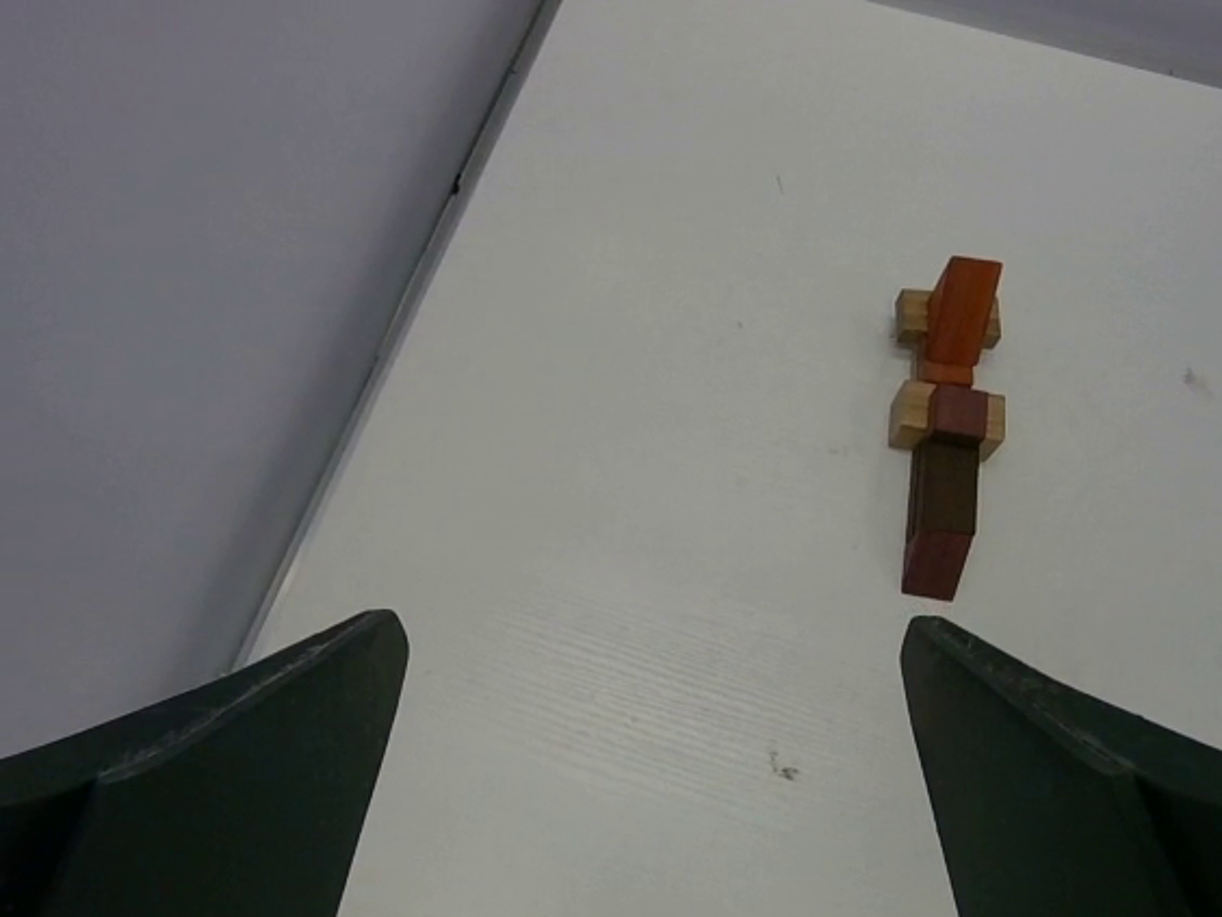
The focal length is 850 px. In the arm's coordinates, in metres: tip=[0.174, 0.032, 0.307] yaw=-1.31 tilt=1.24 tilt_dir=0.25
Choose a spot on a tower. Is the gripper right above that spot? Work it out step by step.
Tower: pixel (952, 423)
Spot straight below the gripper: (650, 775)
Offset right in the picture ≈ 0.161 m
Offset up in the picture ≈ 0.183 m
Picture right, in the arm's axes = (cos(yaw), sin(yaw)) = (cos(-1.31), sin(-1.31)) = (0.258, -0.966)
Picture up, in the arm's axes = (-sin(yaw), cos(yaw)) = (0.966, 0.258)
Move = offset right * picture right + offset up * picture up = 0.161 * (0.258, -0.966) + 0.183 * (0.966, 0.258) = (0.218, -0.108) m
Target = tip + move = (0.174, 0.032) + (0.218, -0.108) = (0.392, -0.076) m
Distance to move = sqrt(0.218^2 + (-0.108)^2) = 0.243 m
Lined up (within 0.02 m)? 0.243 >= 0.02, so no
